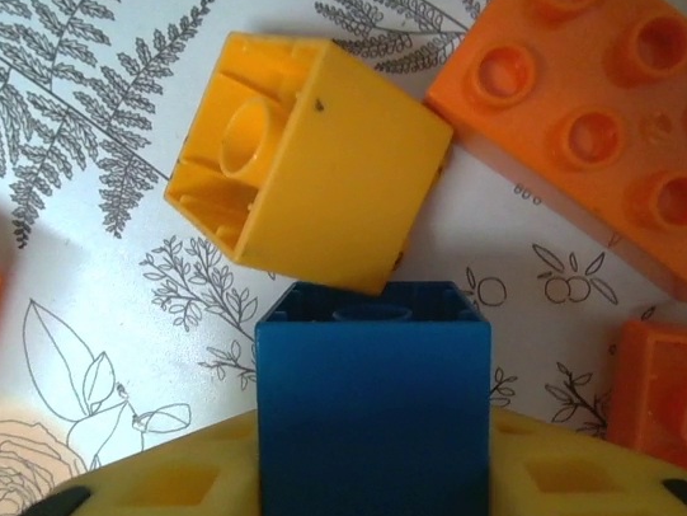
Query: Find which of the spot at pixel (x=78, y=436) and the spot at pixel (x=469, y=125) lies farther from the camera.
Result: The spot at pixel (x=78, y=436)
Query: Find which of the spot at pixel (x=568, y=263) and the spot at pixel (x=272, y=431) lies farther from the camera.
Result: The spot at pixel (x=568, y=263)
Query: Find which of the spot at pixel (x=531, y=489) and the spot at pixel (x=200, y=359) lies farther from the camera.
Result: The spot at pixel (x=200, y=359)
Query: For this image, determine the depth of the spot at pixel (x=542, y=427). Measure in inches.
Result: 3.1 inches
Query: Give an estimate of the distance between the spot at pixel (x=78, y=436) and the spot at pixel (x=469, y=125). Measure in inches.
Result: 3.9 inches
